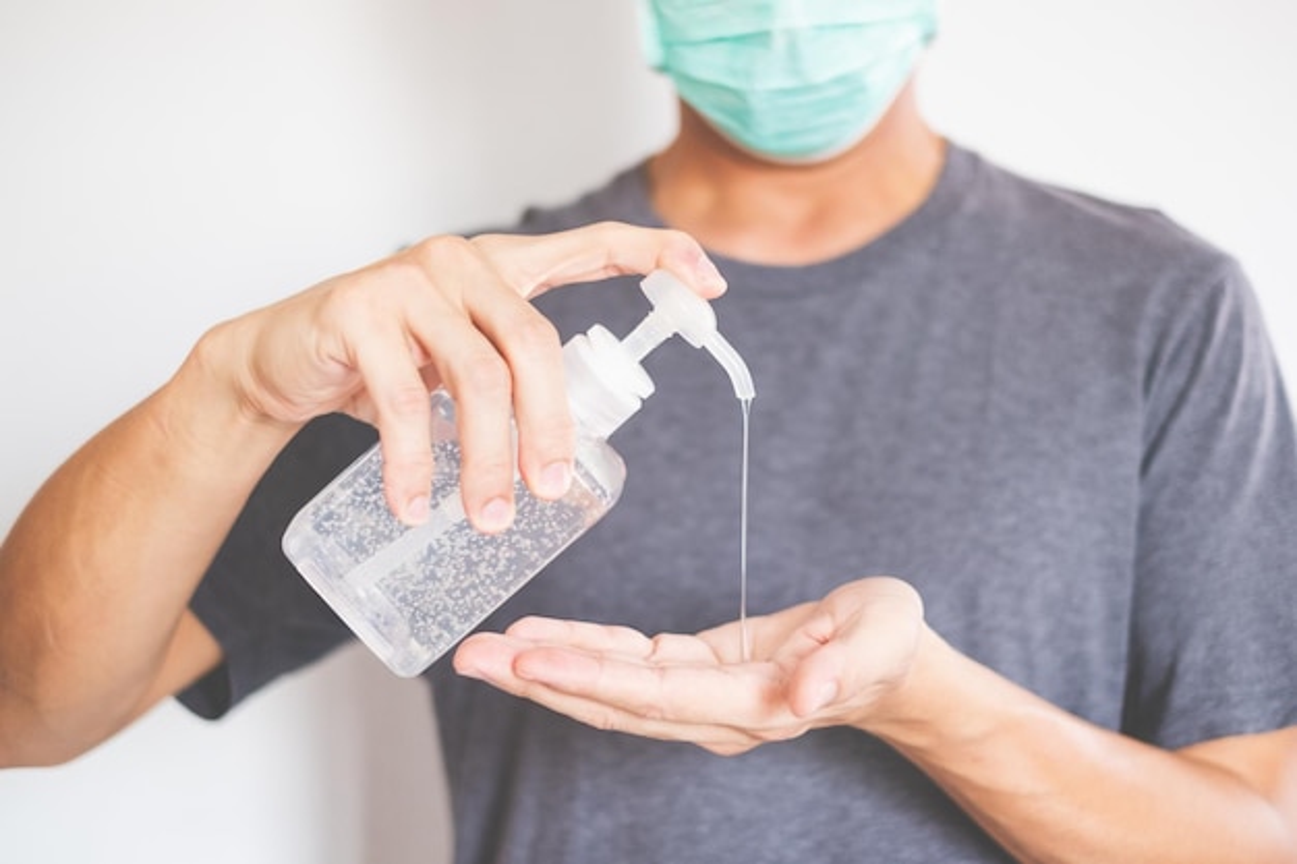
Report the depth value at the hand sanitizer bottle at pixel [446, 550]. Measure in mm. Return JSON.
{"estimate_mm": 703}

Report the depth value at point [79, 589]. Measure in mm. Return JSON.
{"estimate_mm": 756}

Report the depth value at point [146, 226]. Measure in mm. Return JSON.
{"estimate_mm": 963}

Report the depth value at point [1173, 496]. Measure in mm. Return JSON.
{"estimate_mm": 805}

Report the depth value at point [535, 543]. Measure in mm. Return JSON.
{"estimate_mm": 716}

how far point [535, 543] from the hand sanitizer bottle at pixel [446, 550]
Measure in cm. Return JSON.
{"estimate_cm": 3.3}

